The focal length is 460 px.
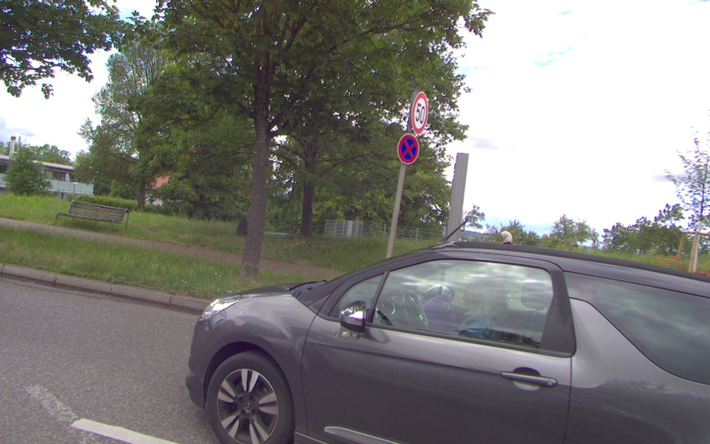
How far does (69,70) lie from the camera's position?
11.6m

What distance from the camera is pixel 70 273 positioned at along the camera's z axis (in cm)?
699

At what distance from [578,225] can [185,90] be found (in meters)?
55.3

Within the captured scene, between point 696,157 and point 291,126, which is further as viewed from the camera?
point 696,157

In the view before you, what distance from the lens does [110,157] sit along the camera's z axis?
42036mm

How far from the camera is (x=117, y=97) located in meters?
41.1

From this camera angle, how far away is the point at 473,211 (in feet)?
151

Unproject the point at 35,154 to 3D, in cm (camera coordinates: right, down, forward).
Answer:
(-3310, -681, 4573)

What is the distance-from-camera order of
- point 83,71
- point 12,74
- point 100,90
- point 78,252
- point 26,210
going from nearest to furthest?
point 78,252 < point 83,71 < point 12,74 < point 26,210 < point 100,90

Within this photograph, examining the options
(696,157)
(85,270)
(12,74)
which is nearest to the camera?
(85,270)

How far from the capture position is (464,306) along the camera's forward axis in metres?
3.42

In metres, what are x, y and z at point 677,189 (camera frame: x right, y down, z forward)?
(8.74, -0.85, 13.32)

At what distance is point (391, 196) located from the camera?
1413 centimetres

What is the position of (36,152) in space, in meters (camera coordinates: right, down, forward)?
(-32.99, -6.96, 45.68)

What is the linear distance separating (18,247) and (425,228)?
1595 inches

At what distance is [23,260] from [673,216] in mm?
89331

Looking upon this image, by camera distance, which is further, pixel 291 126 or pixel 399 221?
pixel 399 221

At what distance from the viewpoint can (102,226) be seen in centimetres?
1450

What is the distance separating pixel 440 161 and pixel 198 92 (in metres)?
9.41

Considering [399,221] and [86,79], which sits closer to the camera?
[86,79]

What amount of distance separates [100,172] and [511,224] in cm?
4279

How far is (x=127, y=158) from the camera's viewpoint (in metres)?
43.6

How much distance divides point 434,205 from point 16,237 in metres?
44.3
